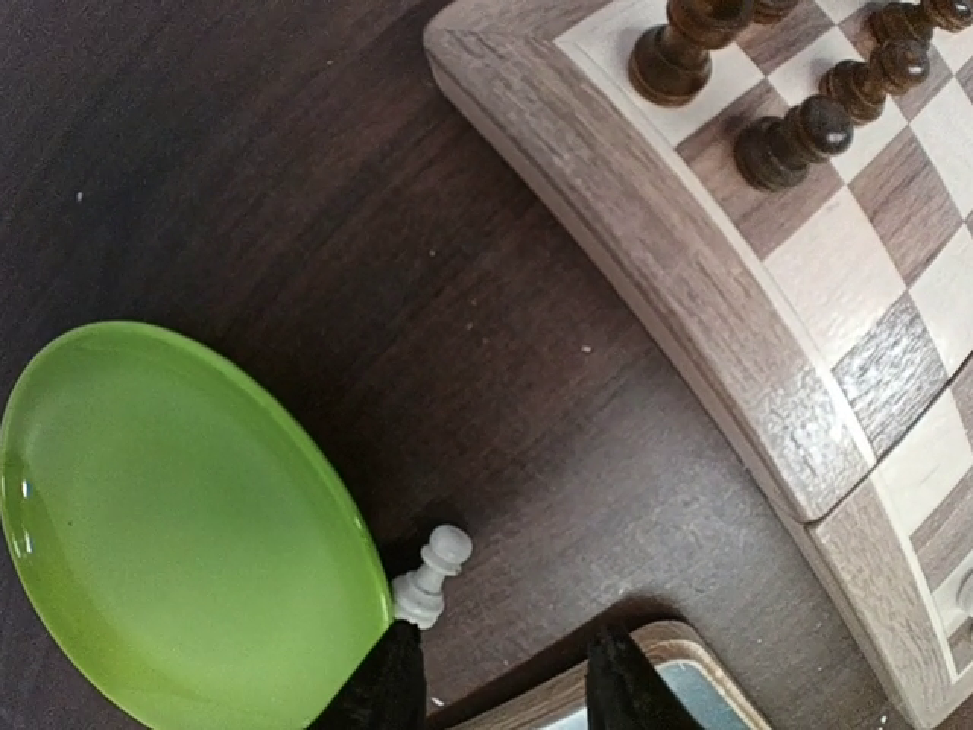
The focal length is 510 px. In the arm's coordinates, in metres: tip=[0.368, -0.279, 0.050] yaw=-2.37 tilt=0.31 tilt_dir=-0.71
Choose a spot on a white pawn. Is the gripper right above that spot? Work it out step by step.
White pawn: pixel (431, 571)
Spot straight below the gripper: (510, 557)
Offset right in the picture ≈ -0.020 m
Offset up in the picture ≈ -0.002 m
Picture right, in the arm's axes = (cos(yaw), sin(yaw)) = (cos(-2.37), sin(-2.37)) = (-0.717, -0.697)
Picture up, in the arm's axes = (-sin(yaw), cos(yaw)) = (0.697, -0.717)
Move = offset right · picture right + offset up · picture up = -0.020 · (-0.717, -0.697) + (-0.002) · (0.697, -0.717) = (0.013, 0.015) m
Goal = tip + move = (0.368, -0.279) + (0.013, 0.015) = (0.381, -0.264) m
Length of the move = √(0.013² + 0.015²) = 0.01985 m
Lined up (within 0.02 m)? 0.01985 < 0.02, so yes
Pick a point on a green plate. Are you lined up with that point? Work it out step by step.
Green plate: pixel (167, 517)
Spot straight below the gripper: (510, 557)
Offset right in the picture ≈ -0.103 m
Offset up in the picture ≈ 0.006 m
Picture right, in the arm's axes = (cos(yaw), sin(yaw)) = (cos(-2.37), sin(-2.37)) = (-0.717, -0.697)
Picture up, in the arm's axes = (-sin(yaw), cos(yaw)) = (0.697, -0.717)
Move = offset right · picture right + offset up · picture up = -0.103 · (-0.717, -0.697) + 0.006 · (0.697, -0.717) = (0.078, 0.067) m
Goal = tip + move = (0.368, -0.279) + (0.078, 0.067) = (0.446, -0.212) m
Length of the move = √(0.078² + 0.067²) = 0.103 m
Lined up (within 0.02 m)? 0.103 ≥ 0.02, so no
